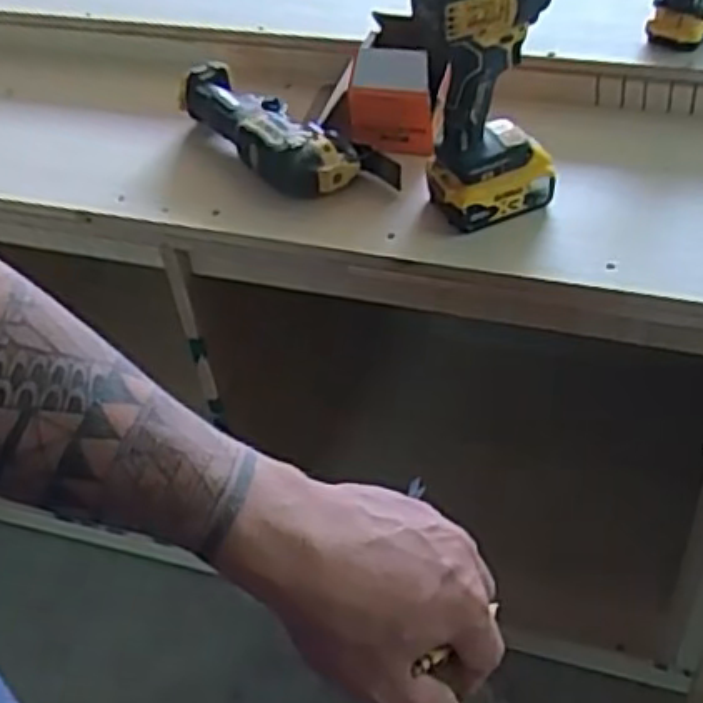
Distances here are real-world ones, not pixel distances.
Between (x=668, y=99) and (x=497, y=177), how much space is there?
274 mm

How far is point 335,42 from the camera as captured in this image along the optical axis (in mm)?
1129

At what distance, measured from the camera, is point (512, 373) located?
5.256ft

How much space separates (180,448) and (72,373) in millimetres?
55

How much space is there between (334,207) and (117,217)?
0.752 feet

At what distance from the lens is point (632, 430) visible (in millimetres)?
1516

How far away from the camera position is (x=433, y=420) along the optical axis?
1.632m

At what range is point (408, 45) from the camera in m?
0.994

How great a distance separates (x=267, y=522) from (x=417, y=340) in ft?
4.086

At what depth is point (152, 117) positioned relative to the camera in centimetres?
115.0

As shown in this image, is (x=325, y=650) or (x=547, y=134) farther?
(x=547, y=134)

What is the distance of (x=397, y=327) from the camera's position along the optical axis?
1651mm

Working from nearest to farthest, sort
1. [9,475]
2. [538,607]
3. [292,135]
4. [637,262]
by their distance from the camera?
[9,475], [637,262], [292,135], [538,607]

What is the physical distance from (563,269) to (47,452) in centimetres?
58.9

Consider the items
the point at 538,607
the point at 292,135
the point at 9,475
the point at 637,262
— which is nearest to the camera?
the point at 9,475

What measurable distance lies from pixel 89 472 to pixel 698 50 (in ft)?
2.929

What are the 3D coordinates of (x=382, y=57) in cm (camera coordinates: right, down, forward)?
(3.3, -31.4, 100.5)

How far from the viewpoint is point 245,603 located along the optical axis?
5.010 feet

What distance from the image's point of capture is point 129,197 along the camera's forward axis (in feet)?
3.321

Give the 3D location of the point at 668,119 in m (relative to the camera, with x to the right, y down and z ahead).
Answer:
(0.353, -0.259, 1.042)

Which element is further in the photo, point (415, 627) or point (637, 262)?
point (637, 262)

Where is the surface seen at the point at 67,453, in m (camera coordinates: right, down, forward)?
(-0.119, 0.043, 0.403)

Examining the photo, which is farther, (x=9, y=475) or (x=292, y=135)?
(x=292, y=135)
